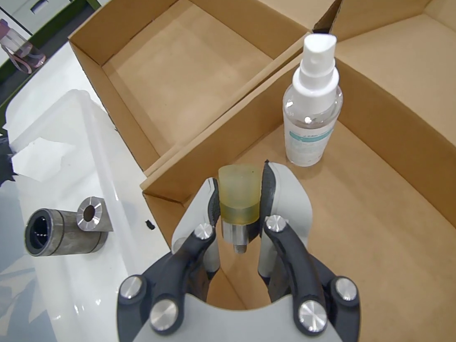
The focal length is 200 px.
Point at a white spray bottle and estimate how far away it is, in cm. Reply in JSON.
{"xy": [313, 98], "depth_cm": 11.2}
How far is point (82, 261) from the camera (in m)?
0.262
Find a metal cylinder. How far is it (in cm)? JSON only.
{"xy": [52, 232], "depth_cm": 20.0}
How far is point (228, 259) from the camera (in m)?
0.210
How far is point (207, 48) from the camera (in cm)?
29.9
